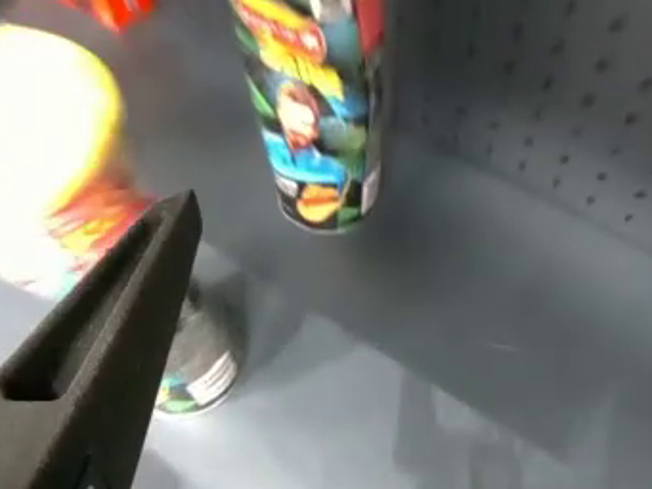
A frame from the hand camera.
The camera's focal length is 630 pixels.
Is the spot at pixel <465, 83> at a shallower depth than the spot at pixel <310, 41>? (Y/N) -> N
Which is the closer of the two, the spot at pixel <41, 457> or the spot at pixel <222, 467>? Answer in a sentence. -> Weighing the spot at pixel <41, 457> against the spot at pixel <222, 467> for camera distance, the nearer is the spot at pixel <41, 457>.
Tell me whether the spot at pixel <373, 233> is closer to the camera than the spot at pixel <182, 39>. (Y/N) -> Y
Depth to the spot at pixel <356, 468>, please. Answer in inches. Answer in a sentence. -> The distance from the camera to the spot at pixel <356, 468> comes out to 13.5 inches.
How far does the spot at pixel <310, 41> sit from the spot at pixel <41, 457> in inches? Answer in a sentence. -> The straight-line distance between the spot at pixel <41, 457> and the spot at pixel <310, 41> is 10.0 inches.
